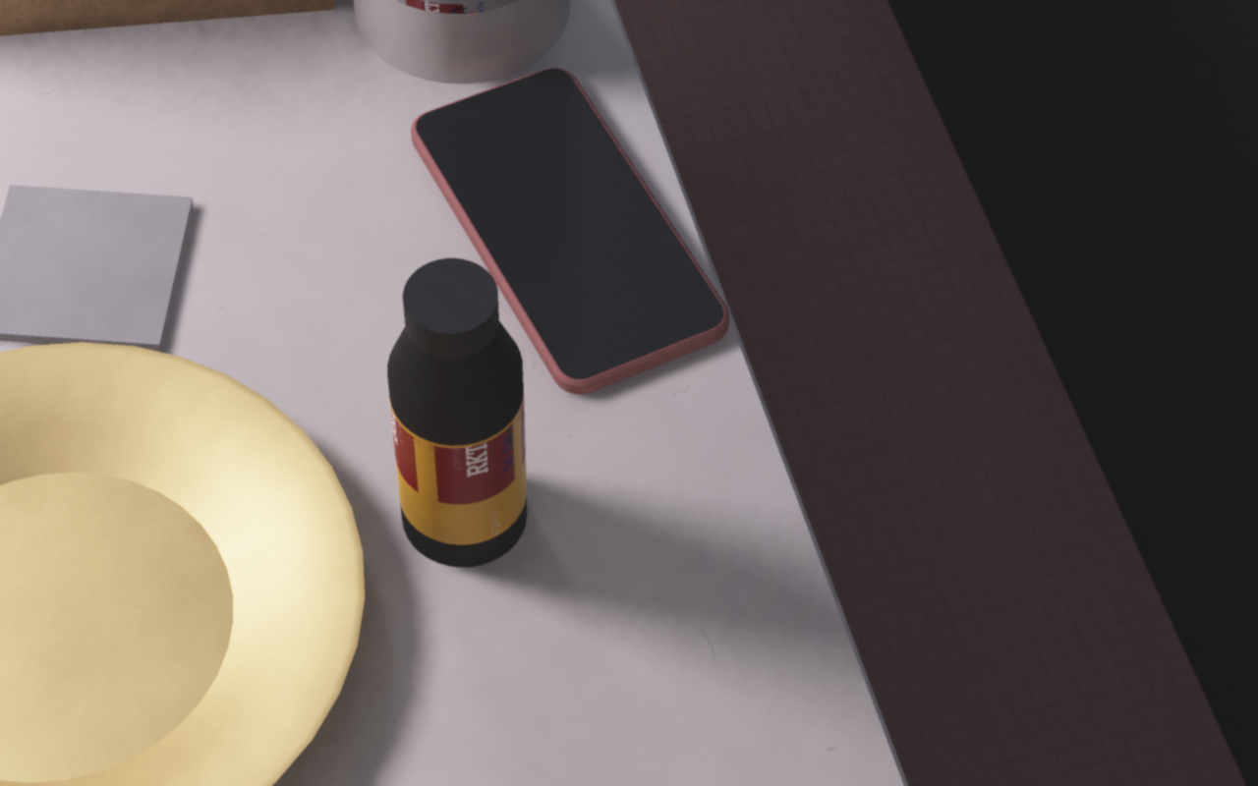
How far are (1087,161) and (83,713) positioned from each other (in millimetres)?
885

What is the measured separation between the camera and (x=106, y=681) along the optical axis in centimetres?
87.7

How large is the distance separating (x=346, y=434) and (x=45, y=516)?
109mm

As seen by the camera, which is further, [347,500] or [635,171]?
[635,171]

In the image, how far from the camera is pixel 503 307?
97.6cm

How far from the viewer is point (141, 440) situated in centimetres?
92.8

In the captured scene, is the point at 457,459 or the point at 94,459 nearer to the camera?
the point at 457,459

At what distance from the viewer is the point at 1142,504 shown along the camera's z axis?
1.62 metres

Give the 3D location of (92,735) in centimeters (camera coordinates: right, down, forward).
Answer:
(-17.7, 11.3, 86.5)

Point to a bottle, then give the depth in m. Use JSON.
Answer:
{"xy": [458, 418], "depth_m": 0.838}

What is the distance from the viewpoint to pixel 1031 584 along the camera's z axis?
162.5 centimetres

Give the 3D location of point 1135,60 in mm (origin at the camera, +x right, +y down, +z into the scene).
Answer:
(286, -188, 1478)

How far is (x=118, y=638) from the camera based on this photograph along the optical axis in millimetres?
887

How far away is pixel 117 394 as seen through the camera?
36.73 inches

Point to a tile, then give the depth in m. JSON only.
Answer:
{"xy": [89, 265], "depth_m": 0.979}

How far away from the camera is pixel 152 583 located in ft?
2.95

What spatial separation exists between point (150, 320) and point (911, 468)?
0.80 metres

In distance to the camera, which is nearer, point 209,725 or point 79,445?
point 209,725
